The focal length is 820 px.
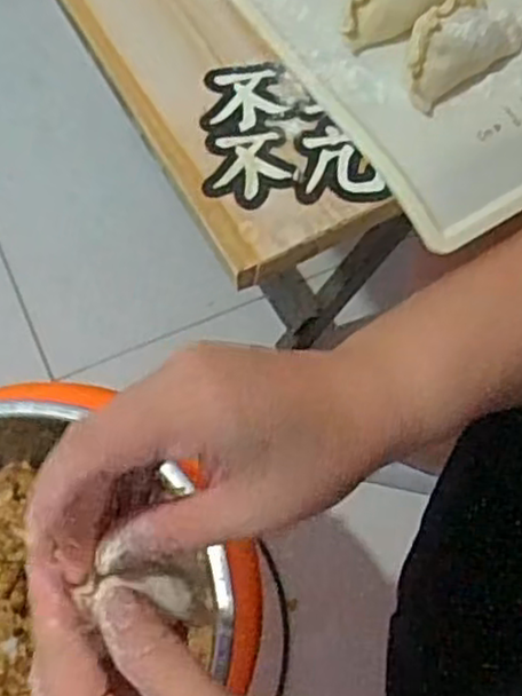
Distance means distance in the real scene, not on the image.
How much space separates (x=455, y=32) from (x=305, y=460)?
18.8 centimetres

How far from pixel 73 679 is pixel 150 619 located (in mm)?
33

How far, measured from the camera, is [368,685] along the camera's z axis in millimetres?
745

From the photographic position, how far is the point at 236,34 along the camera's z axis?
0.363 m

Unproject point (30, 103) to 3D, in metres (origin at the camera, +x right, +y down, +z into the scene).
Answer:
(-0.282, -0.297, 1.015)

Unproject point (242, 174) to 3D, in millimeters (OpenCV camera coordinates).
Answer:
(-8, -70, 337)

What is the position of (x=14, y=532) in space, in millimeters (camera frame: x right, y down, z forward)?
(-138, 104, 461)

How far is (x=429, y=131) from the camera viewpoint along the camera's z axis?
13.48 inches

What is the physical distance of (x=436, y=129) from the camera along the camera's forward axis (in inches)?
13.47

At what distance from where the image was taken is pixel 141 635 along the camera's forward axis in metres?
0.275

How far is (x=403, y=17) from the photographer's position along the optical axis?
1.168 ft

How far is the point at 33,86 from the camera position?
1.022 metres

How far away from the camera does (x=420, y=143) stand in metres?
0.340

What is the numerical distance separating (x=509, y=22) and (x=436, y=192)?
0.087m

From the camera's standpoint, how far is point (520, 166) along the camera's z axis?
341mm
